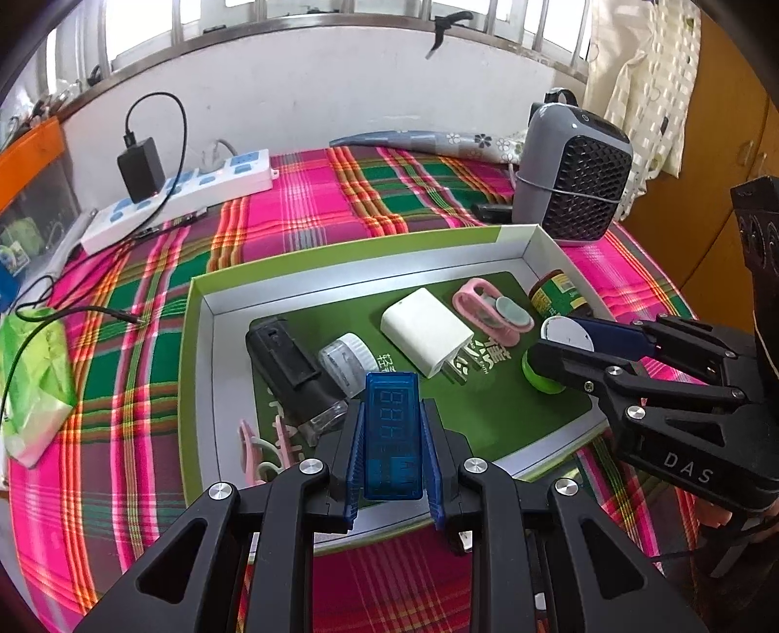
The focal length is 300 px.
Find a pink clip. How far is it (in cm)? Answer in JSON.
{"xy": [469, 302], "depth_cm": 17.1}
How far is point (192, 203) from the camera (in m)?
0.242
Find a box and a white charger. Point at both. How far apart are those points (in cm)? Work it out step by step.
Box: at (225, 300), depth ≈ 16.3 cm
White charger: at (423, 328), depth ≈ 15.1 cm
Difference across the image ≈ 11.8 cm
Depth difference = 16.3 - 15.1 = 1.2 cm
Straight-line distance = sqrt(difference across the image^2 + depth difference^2) = sqrt(11.8^2 + 1.2^2) = 11.9 cm
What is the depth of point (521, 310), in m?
0.162
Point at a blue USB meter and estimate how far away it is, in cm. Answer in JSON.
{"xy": [393, 425], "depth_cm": 11.0}
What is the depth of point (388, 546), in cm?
10.7
